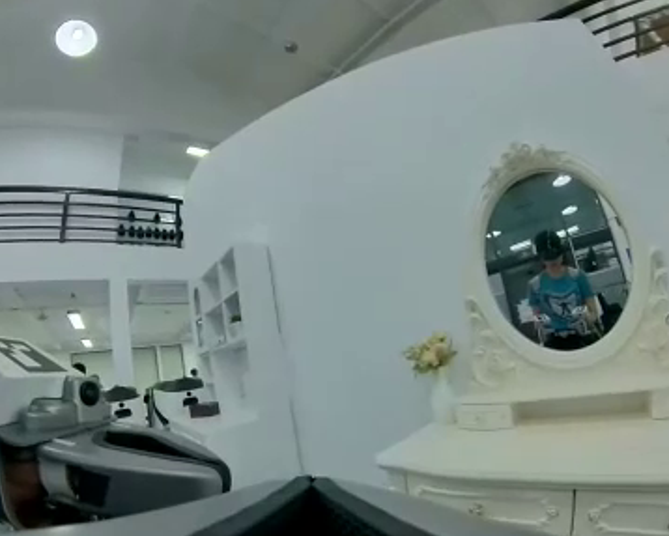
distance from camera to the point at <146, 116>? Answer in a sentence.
From where the picture was taken, the point at <146, 116> is about 361.7cm away.
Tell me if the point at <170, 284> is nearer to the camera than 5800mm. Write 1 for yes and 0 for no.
1
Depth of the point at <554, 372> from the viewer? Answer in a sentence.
The range from the camera to the point at <554, 372> is 68.6cm.
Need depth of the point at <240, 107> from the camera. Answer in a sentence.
The camera sees the point at <240, 107> at a depth of 435.4cm.
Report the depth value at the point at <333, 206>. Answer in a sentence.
The z-distance from the camera to the point at <333, 206> is 150.9cm.
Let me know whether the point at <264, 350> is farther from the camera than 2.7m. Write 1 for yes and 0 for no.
0
